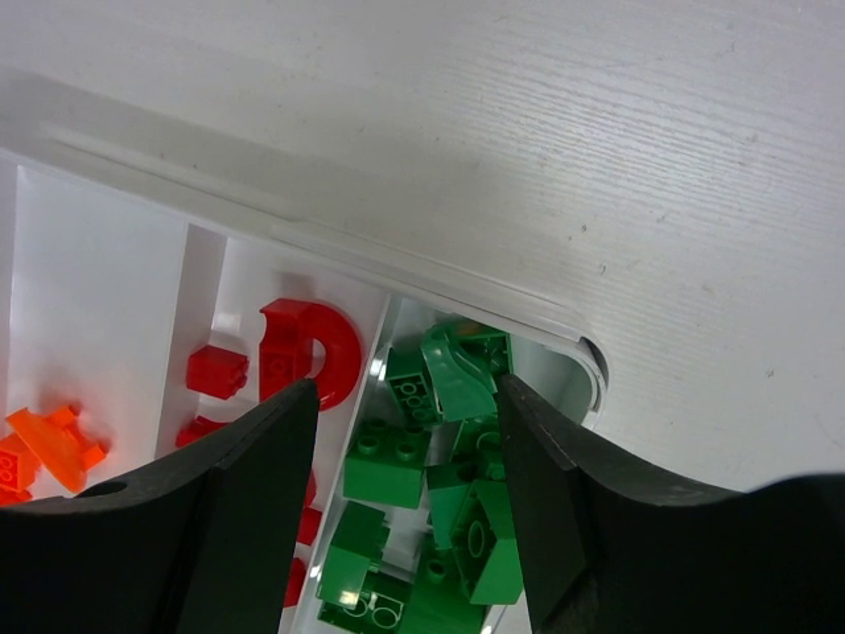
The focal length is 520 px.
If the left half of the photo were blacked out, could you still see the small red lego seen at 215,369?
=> no
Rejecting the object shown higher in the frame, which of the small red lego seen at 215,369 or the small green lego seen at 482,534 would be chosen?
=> the small green lego
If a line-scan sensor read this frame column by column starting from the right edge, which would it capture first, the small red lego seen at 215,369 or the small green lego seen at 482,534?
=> the small green lego
